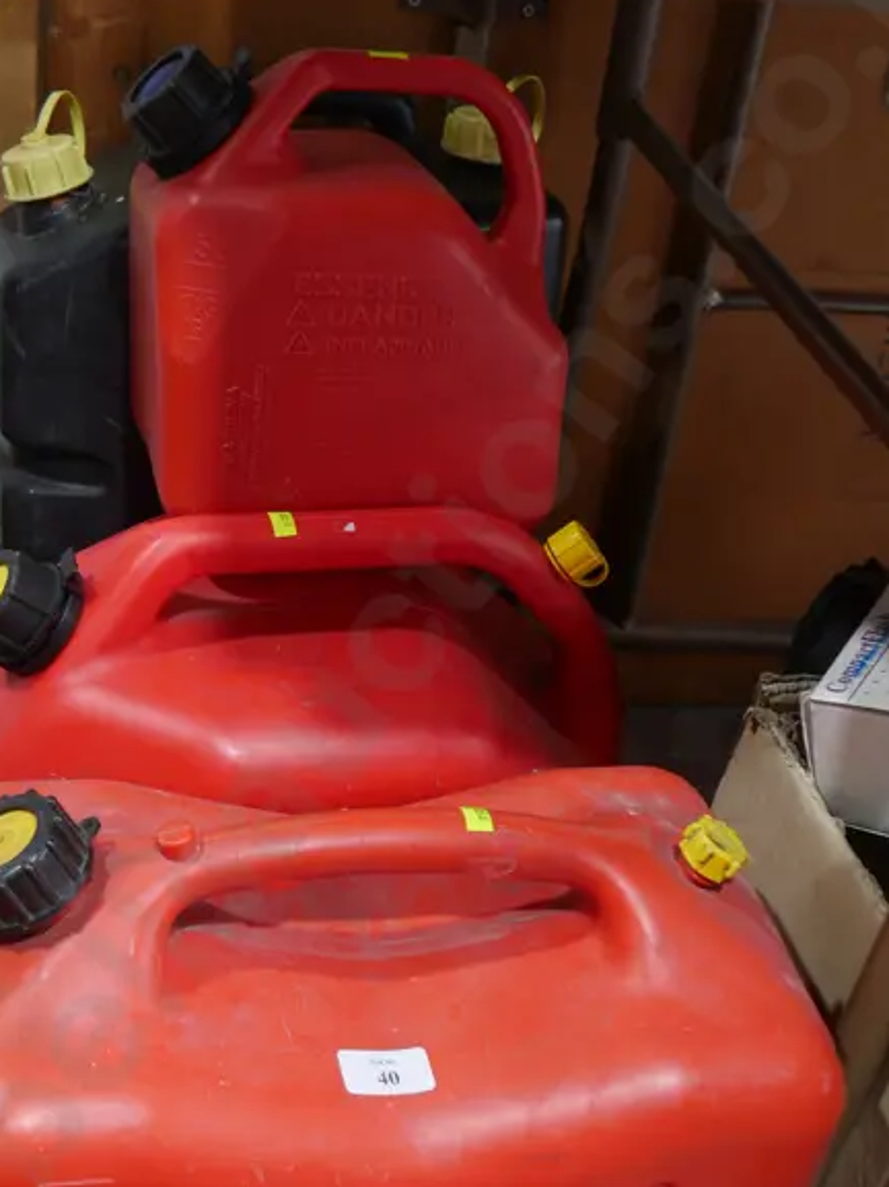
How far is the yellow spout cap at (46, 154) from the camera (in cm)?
127.0
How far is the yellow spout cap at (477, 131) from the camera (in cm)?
136.0
